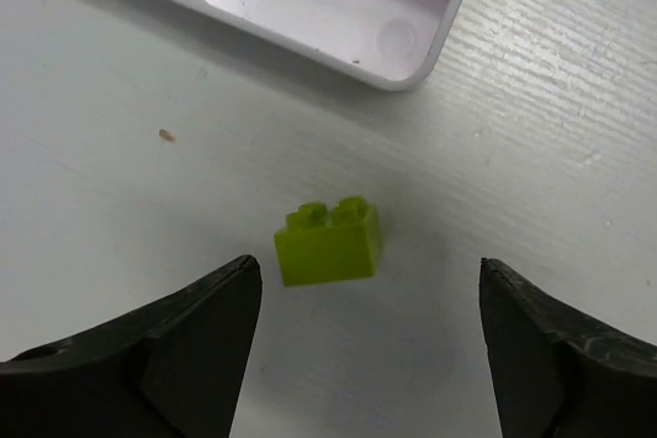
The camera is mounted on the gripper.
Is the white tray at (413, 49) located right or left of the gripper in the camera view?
Right
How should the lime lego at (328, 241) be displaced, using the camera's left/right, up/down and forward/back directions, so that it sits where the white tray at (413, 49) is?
2.9 cm right, 6.8 cm up and 1.2 cm forward
